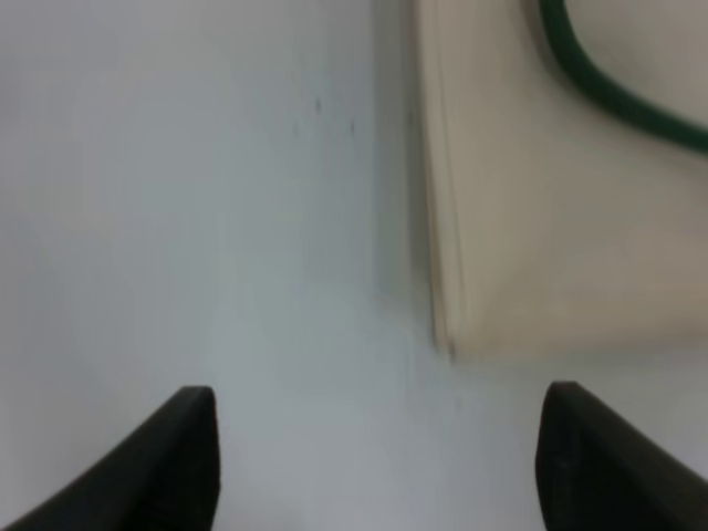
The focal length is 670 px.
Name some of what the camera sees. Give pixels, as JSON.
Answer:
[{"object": "bag", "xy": [553, 221]}]

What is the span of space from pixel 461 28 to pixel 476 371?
7.71 inches

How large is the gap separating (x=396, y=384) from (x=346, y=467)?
0.056 metres

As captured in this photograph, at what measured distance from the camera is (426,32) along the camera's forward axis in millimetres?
382

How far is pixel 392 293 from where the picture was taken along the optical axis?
39.9cm

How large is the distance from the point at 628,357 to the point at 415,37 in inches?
8.83

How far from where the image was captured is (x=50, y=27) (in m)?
0.412

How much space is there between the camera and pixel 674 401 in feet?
1.285

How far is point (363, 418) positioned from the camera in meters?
0.394

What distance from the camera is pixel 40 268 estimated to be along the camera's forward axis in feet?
1.321

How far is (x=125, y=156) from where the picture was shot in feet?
1.334

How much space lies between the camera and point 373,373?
396 mm

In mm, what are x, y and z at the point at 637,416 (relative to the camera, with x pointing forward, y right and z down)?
(392, 164, 89)

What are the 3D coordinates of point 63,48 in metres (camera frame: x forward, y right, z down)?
(0.411, -0.175, -0.129)

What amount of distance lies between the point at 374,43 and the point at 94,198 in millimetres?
192
